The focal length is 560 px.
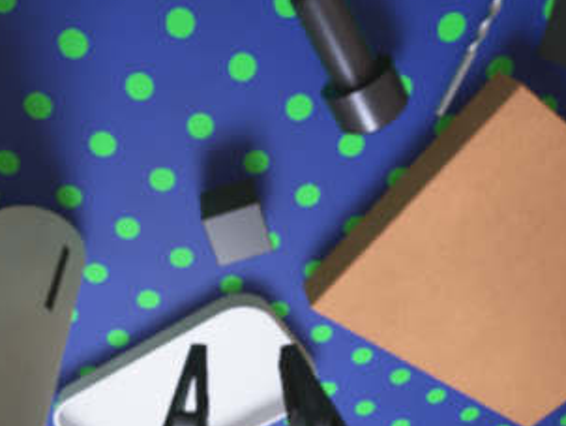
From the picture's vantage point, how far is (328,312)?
28.4 centimetres

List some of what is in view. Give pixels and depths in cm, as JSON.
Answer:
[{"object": "bolt", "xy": [321, 4], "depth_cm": 20.8}, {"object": "box", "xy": [510, 259], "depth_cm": 28.6}, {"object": "tray", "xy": [147, 376], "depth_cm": 30.9}, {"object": "cube", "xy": [235, 222], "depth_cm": 24.4}]

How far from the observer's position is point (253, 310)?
0.287 meters

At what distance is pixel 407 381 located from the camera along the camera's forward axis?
1.143 feet

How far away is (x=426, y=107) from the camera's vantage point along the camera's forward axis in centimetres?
26.3

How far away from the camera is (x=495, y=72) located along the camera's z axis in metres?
0.260

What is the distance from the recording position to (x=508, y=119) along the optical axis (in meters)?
0.248

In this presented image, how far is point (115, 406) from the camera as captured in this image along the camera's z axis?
31.7 cm

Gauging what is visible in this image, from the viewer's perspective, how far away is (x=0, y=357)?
6.61 inches
